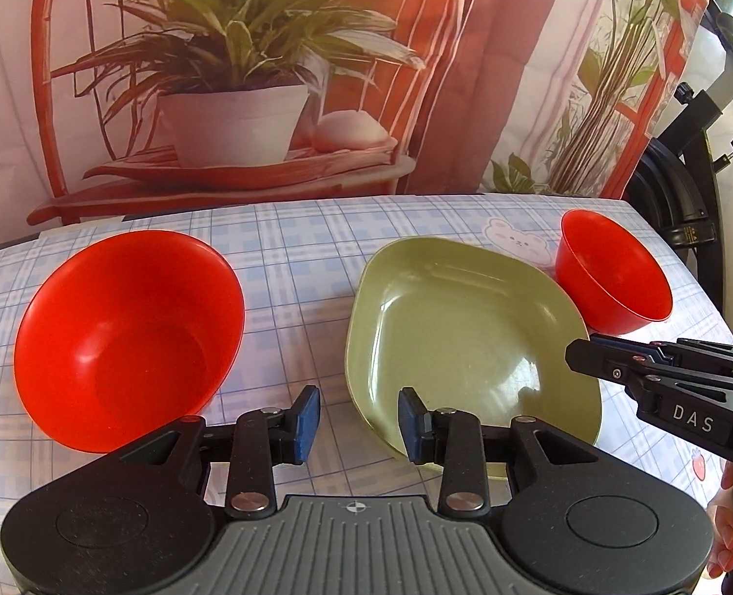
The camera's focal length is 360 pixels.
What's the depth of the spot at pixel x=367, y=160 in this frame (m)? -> 0.372 metres.
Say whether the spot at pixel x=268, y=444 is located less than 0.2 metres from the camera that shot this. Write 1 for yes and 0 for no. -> 1
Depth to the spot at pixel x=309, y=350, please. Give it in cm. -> 18.1 centimetres.
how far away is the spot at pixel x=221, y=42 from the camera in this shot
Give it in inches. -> 8.6 inches.
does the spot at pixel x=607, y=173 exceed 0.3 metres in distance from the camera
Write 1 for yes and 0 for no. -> 1
